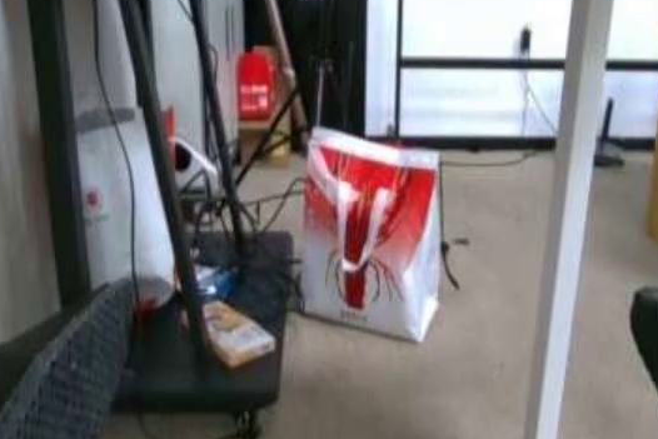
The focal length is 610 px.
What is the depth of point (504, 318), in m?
1.43
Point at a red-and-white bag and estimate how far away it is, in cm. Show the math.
Location: (373, 232)
Opposite edges: (304, 233), (439, 238)
Size in pixels = √((439 - 304)² + (238 - 233)²) = 135 px
Real size ≈ 29.4 cm
Distance = focal length × real size / size in pixels = 610 × 29.4 / 135 = 132.8 cm
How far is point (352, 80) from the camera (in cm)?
280.9
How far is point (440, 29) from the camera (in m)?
2.85
